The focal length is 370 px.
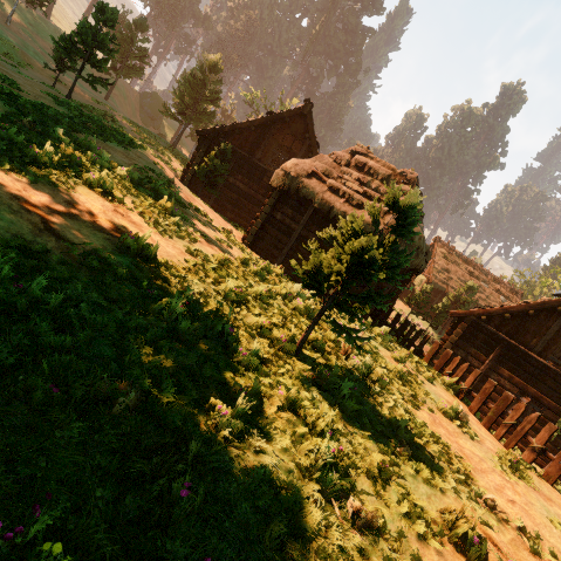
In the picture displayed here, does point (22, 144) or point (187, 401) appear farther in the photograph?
point (22, 144)

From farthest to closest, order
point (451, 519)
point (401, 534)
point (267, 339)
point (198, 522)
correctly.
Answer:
point (267, 339), point (451, 519), point (401, 534), point (198, 522)

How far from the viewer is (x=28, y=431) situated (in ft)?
9.06

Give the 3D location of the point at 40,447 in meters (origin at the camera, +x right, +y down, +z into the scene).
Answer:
(-1.74, 1.22, 2.71)

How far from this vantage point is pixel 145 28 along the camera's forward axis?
38728mm

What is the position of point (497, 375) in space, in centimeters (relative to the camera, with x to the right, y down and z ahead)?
(951, 417, 1621)

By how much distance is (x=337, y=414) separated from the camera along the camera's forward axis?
232 inches

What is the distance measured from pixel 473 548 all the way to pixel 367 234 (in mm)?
4717

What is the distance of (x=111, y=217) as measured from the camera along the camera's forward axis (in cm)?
817

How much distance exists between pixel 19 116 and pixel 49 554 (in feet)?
40.3

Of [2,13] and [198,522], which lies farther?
[2,13]

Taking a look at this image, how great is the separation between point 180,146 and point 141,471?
6123 cm

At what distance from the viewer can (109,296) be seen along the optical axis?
198 inches

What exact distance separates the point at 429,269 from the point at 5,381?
1671 inches

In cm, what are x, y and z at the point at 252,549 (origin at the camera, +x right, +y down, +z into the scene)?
(-22, 211, 288)

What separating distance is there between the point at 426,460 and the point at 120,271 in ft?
19.0

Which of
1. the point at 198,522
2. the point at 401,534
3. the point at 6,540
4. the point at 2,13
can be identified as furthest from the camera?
the point at 2,13

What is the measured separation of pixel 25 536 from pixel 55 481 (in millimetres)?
452

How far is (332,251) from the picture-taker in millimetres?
7426

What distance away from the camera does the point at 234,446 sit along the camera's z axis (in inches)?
152

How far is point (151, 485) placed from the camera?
9.16ft

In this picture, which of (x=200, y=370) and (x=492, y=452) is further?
(x=492, y=452)

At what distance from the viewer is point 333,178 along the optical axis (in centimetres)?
1582
